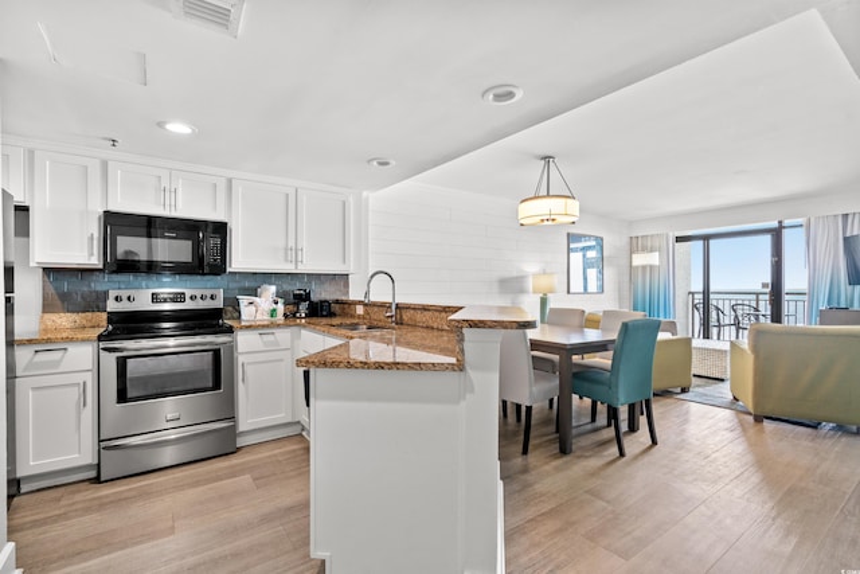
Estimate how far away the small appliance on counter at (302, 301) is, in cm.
370.6
